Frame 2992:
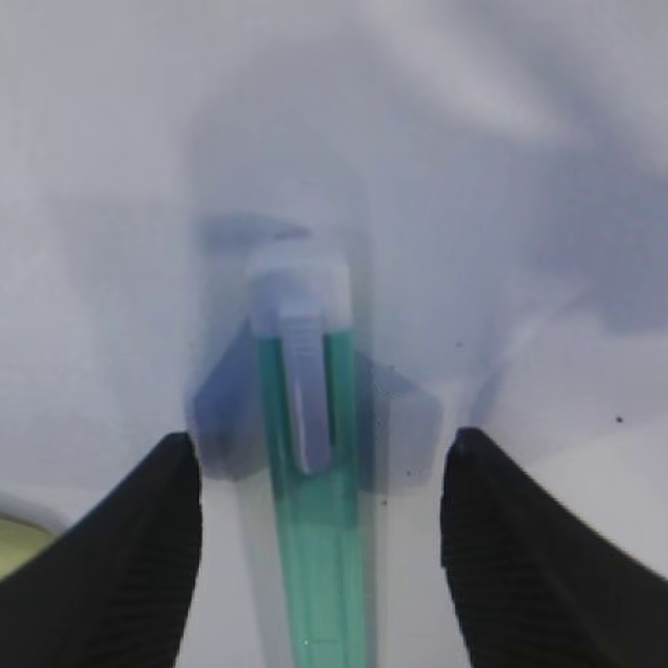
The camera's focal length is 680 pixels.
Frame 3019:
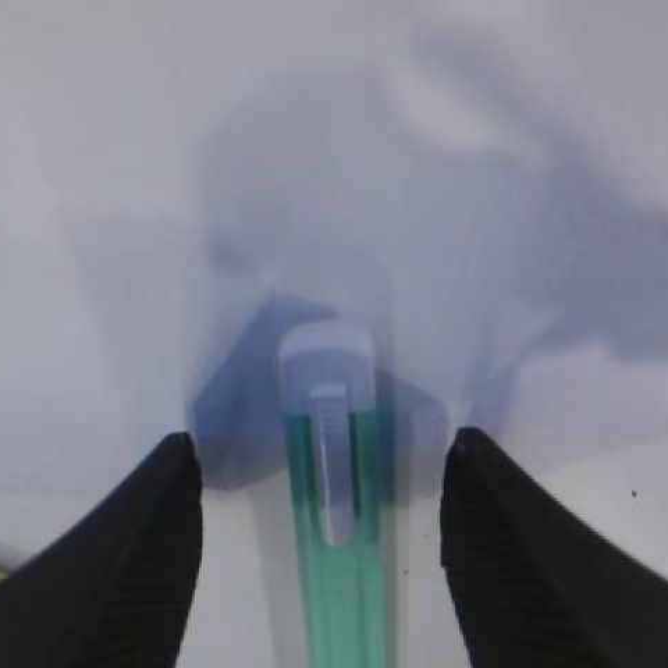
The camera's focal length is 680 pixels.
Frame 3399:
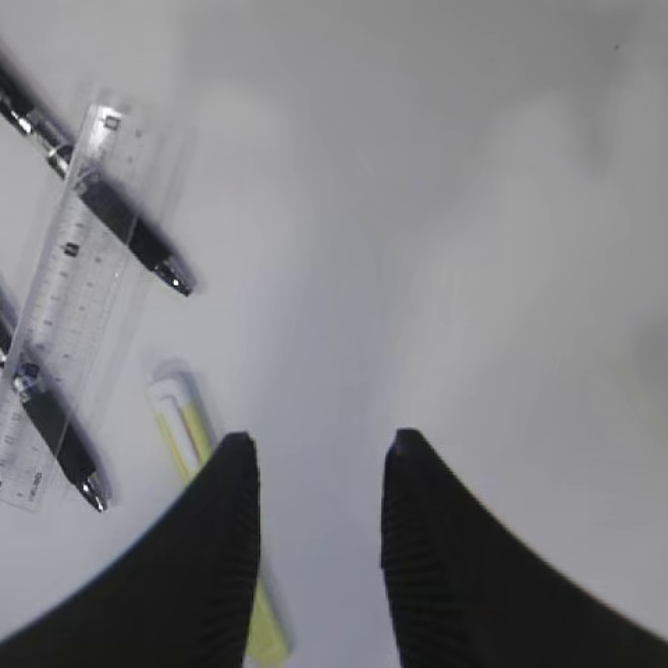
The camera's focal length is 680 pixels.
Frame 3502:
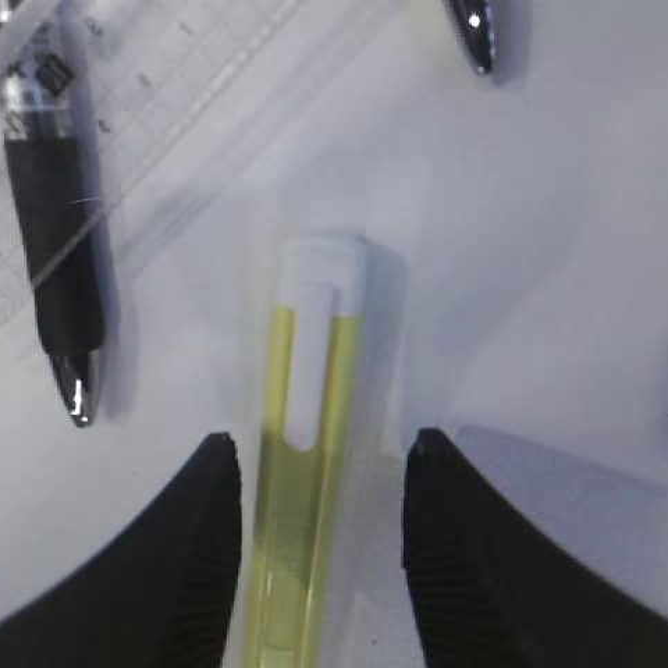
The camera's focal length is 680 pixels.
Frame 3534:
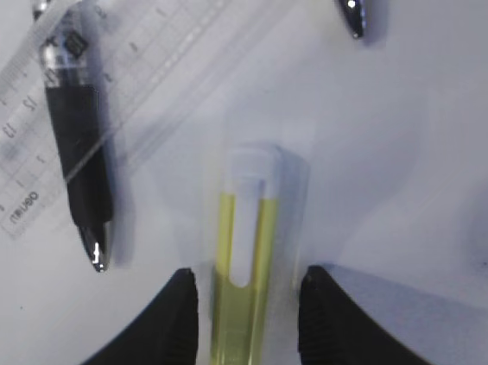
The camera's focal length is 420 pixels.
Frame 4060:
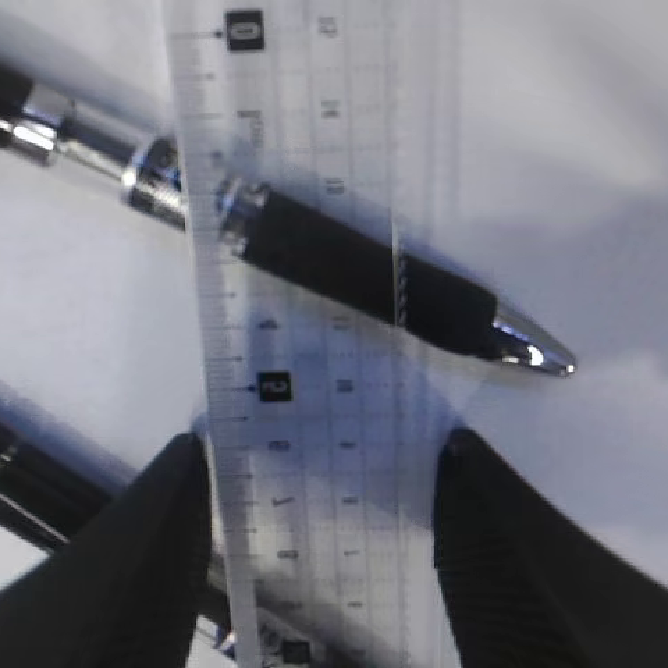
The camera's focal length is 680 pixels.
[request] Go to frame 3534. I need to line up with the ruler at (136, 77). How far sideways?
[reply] Left 2.7 cm
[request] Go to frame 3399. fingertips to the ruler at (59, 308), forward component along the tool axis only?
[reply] 14.6 cm
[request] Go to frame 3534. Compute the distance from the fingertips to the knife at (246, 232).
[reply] 1.8 cm
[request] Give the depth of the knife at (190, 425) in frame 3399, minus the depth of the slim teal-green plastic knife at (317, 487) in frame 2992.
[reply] 15.1 cm
